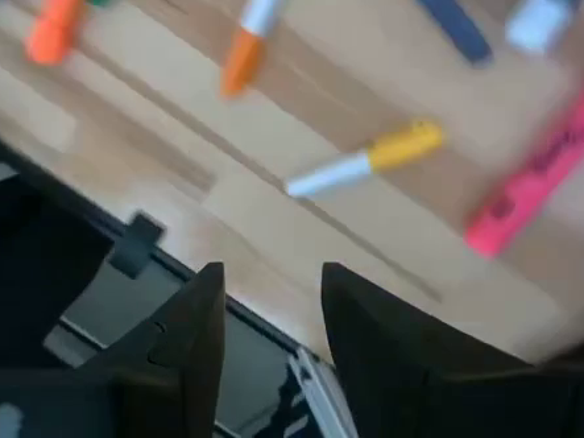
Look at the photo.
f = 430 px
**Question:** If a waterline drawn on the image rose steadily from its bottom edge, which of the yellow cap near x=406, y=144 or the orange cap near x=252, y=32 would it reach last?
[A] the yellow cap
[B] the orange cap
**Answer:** [B]

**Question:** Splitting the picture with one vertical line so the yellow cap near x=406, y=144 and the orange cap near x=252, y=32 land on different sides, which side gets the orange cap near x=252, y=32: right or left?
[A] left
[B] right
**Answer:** [A]

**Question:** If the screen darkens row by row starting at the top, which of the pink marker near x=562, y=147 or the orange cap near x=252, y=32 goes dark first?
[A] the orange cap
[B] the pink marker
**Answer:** [A]

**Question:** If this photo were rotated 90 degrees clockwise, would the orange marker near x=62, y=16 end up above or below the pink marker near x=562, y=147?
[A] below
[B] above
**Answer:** [B]

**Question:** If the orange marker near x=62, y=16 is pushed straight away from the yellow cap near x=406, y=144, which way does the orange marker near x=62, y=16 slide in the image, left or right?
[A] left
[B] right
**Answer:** [A]

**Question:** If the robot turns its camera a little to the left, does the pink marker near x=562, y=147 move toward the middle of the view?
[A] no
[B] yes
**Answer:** [A]

